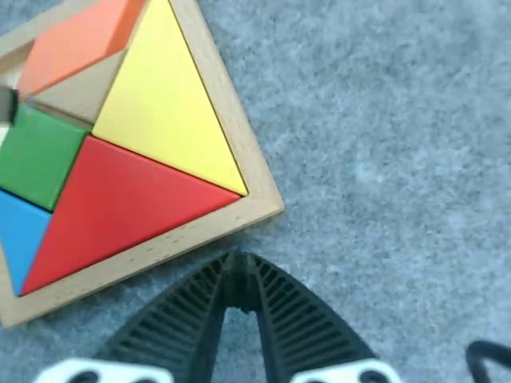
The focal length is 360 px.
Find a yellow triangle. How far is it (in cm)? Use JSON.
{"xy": [156, 115], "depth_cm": 14.0}
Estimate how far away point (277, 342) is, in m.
0.086
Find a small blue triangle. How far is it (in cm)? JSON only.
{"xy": [24, 221], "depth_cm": 14.3}
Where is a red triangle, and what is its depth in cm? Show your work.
Location: (123, 199)
Edges: (84, 140), (131, 246)
Apparent size = √((131 − 84)² + (246 − 140)²) = 116 px
Real size ≈ 4.7 cm
Depth = focal length × real size / apparent size = 360 × 4.7 / 116 = 14.6 cm
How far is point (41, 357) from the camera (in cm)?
14.5
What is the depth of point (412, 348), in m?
0.124
